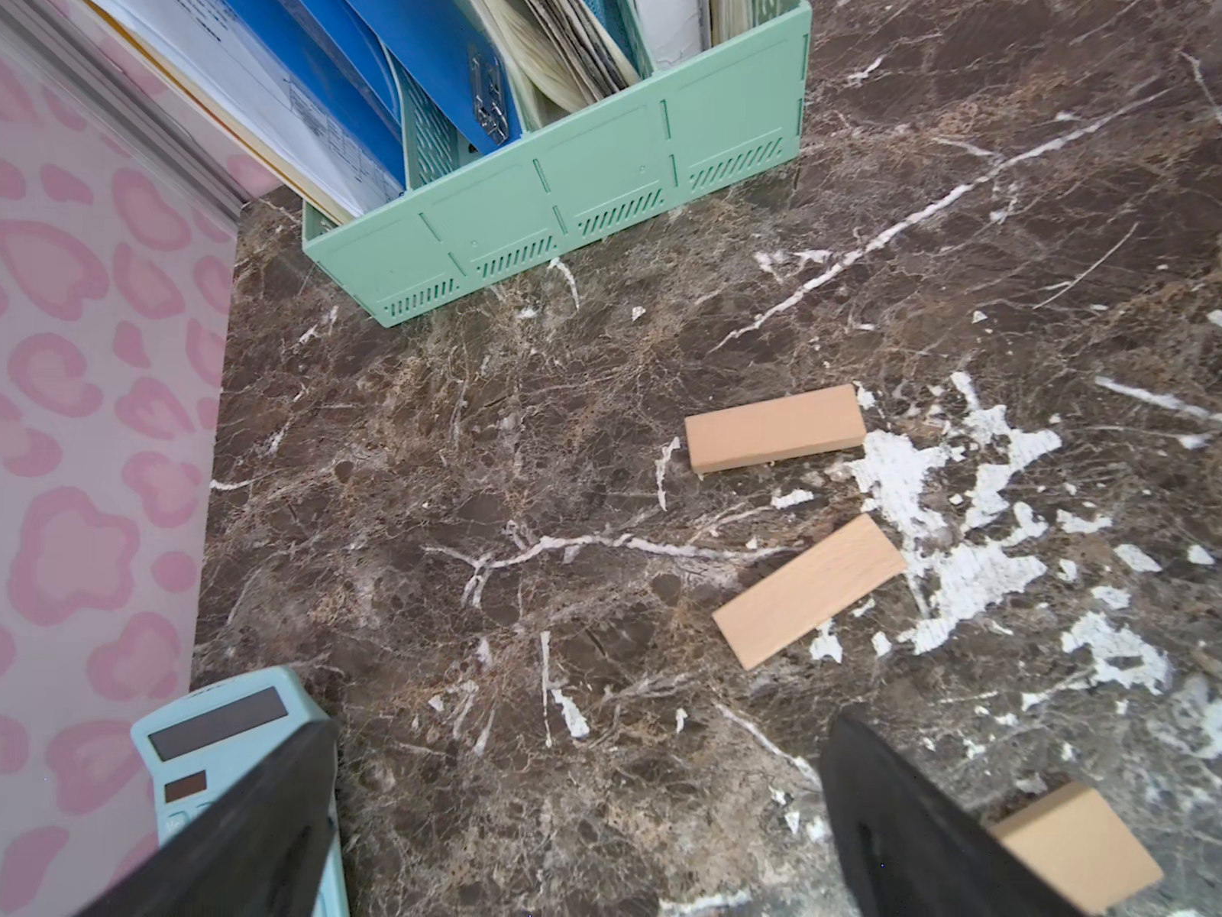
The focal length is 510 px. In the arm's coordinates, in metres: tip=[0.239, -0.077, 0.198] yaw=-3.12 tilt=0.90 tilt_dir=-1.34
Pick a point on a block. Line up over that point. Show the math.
Block: at (851, 562)
Spot straight below the gripper: (674, 715)
Error right in the image: about 0.091 m
Error up in the image: about 0.063 m
Image right, in the arm's axes = (cos(yaw), sin(yaw)) = (cos(-3.12), sin(-3.12)) = (-1.000, -0.022)
Image up, in the arm's axes = (-sin(yaw), cos(yaw)) = (0.022, -1.000)
Move = error right * image right + error up * image up = 0.091 * (-1.000, -0.022) + 0.063 * (0.022, -1.000) = (-0.090, -0.065) m
Goal = tip + move = (0.239, -0.077) + (-0.090, -0.065) = (0.149, -0.142) m
Length of the move = sqrt((-0.090)^2 + (-0.065)^2) = 0.111 m
Lined up before the move (within 0.02 m)? 0.111 >= 0.02, so no
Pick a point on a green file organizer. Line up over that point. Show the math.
Green file organizer: at (703, 125)
Spot straight below the gripper: (674, 715)
Error right in the image: about 0.049 m
Error up in the image: about 0.306 m
Image right, in the arm's axes = (cos(yaw), sin(yaw)) = (cos(-3.12), sin(-3.12)) = (-1.000, -0.022)
Image up, in the arm's axes = (-sin(yaw), cos(yaw)) = (0.022, -1.000)
Move = error right * image right + error up * image up = 0.049 * (-1.000, -0.022) + 0.306 * (0.022, -1.000) = (-0.042, -0.307) m
Goal = tip + move = (0.239, -0.077) + (-0.042, -0.307) = (0.197, -0.384) m
Length of the move = sqrt((-0.042)^2 + (-0.307)^2) = 0.310 m
Lined up before the move (within 0.02 m)? 0.310 >= 0.02, so no
